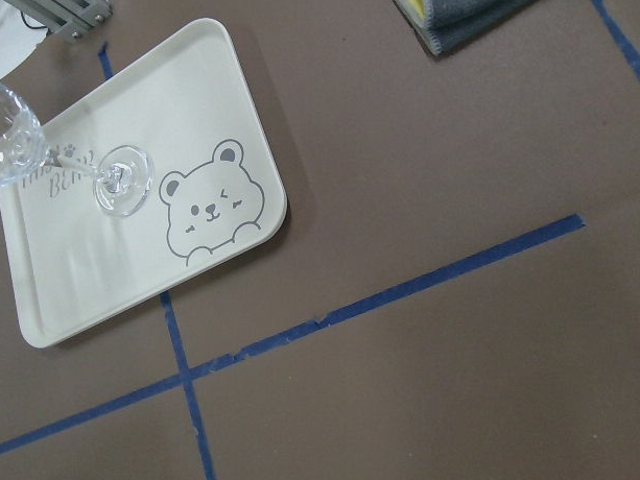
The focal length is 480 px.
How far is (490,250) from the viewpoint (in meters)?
0.328

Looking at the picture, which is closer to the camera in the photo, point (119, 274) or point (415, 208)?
point (415, 208)

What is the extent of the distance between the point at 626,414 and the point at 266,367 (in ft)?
0.795

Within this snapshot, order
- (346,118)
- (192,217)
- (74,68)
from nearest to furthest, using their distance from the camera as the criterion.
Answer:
(346,118)
(192,217)
(74,68)

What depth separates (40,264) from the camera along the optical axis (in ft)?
1.612

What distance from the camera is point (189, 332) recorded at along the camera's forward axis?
0.412 m

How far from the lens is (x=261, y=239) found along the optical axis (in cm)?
38.4

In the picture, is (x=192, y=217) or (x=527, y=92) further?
(x=192, y=217)

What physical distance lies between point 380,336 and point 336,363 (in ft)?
0.130

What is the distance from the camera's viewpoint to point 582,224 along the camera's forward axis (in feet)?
1.014

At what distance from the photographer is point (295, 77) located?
1.337 feet

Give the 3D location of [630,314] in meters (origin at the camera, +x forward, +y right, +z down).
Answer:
(0.292, 0.187, 0.045)

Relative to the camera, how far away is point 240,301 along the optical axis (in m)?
0.397

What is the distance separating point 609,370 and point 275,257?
0.794ft

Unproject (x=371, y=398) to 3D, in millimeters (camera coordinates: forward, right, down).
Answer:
(345, 37, 113)

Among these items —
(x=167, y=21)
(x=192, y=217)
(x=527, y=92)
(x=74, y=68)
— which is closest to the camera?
(x=527, y=92)

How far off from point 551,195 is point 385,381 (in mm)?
169

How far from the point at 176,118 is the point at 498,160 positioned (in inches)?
11.28

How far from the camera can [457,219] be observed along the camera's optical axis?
1.114ft

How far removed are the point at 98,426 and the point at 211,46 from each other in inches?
14.27

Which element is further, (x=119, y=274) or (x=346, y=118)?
(x=119, y=274)

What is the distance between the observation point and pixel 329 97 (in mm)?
392

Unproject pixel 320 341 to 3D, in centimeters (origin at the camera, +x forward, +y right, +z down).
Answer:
(36.6, 0.0, 7.7)
